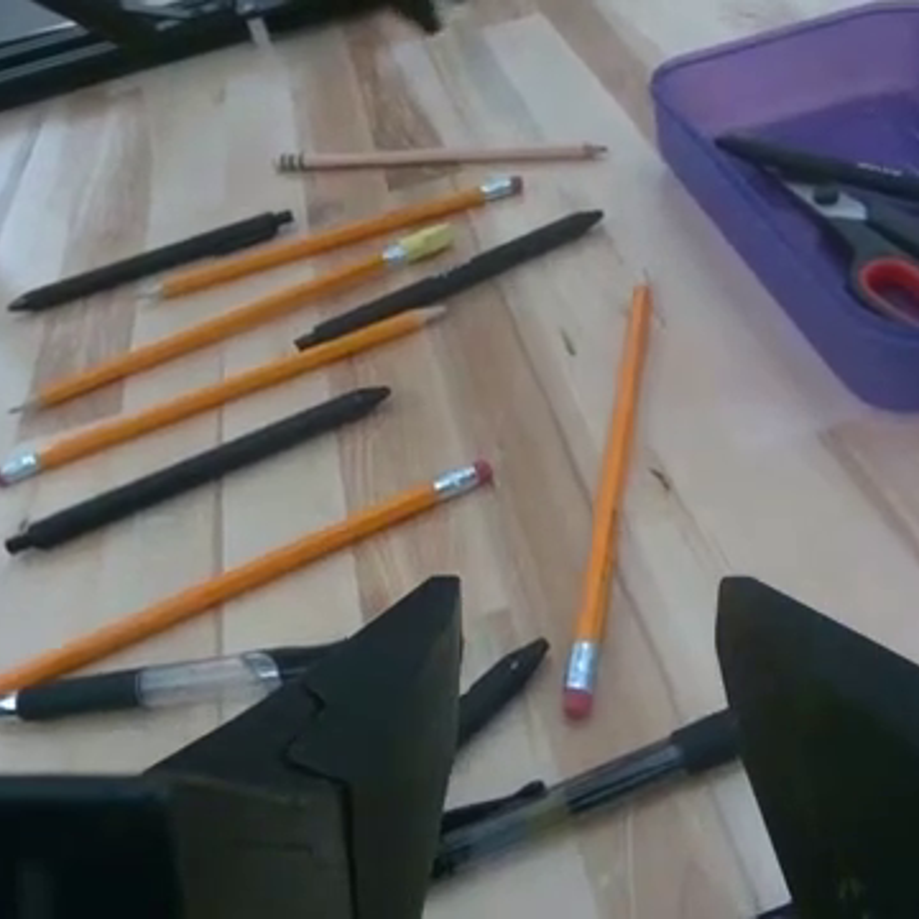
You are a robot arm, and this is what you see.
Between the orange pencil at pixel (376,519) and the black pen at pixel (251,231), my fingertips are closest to the orange pencil.
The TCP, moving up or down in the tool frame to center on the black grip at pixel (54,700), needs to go 91 mm down.
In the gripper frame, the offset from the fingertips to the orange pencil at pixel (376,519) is 56 mm to the left, 55 mm down and 149 mm forward.
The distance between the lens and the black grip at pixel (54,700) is 237 mm.
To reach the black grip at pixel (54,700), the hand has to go left.
